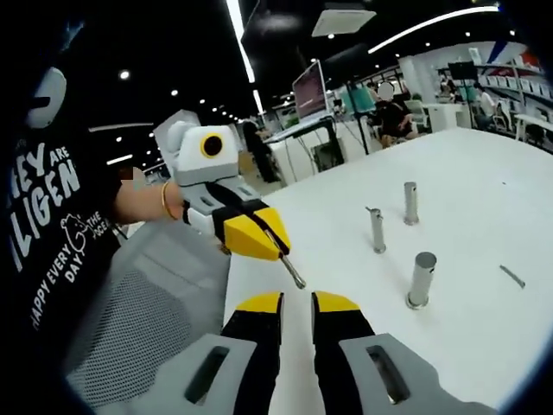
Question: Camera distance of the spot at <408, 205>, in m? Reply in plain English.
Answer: The estimated depth of the spot at <408, 205> from the camera is 0.225 metres.

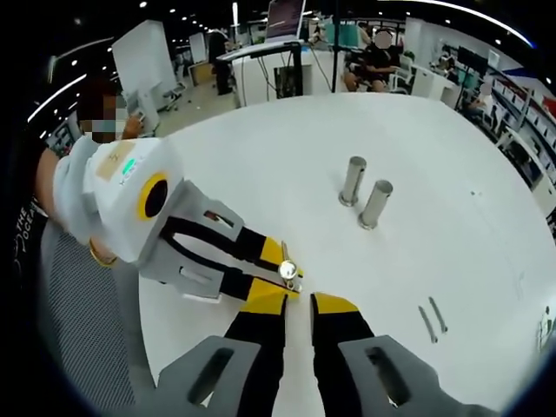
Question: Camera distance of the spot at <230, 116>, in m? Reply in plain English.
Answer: The estimated depth of the spot at <230, 116> from the camera is 0.414 metres.

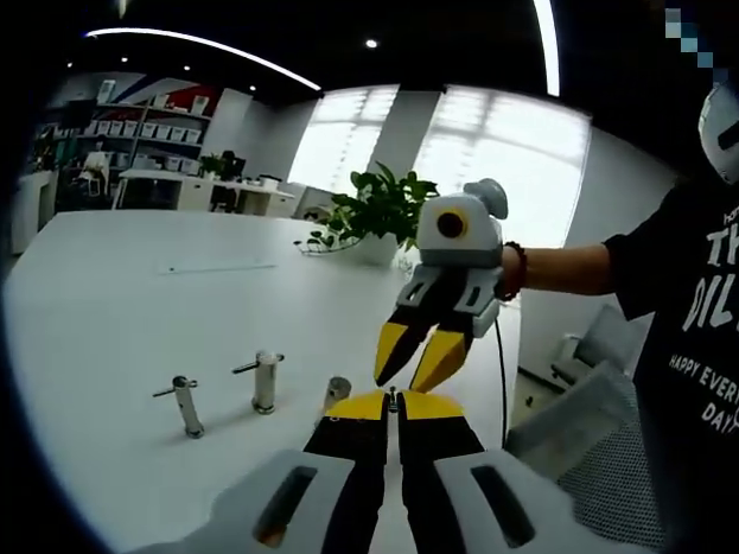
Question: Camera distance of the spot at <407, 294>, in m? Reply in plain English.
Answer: The estimated depth of the spot at <407, 294> from the camera is 0.211 metres.

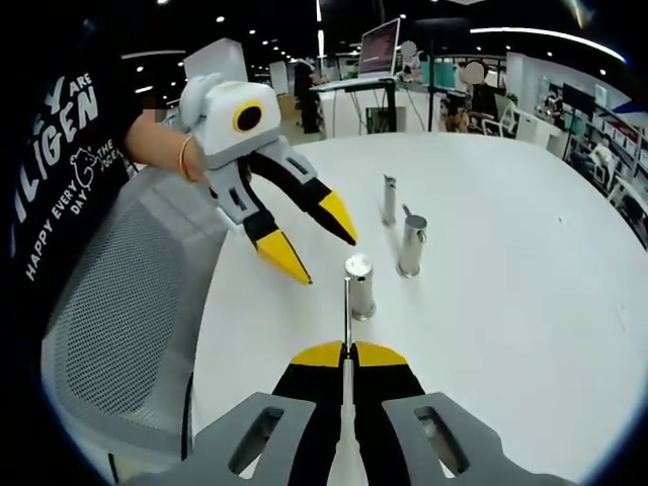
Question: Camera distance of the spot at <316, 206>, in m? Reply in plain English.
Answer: The estimated depth of the spot at <316, 206> from the camera is 0.178 metres.

